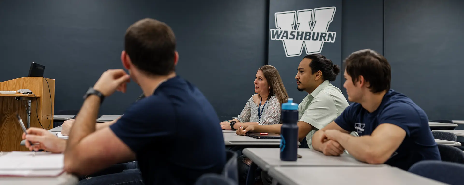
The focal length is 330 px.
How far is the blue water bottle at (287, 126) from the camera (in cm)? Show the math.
Edge pixels: (289, 98), (288, 161)
Real size: about 26.1 cm
Size in the image = sqrt((289 - 288)^2 + (161 - 98)^2) = 63 px
Distance from the camera = focal length * real size / size in the image = 330 * 26.1 / 63 = 136.7 cm
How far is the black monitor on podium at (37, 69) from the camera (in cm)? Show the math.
Edge pixels: (29, 69), (44, 73)
Real size: about 16.9 cm
Size in the image = sqrt((44 - 29)^2 + (73 - 69)^2) = 16 px
Distance from the camera = focal length * real size / size in the image = 330 * 16.9 / 16 = 348.6 cm
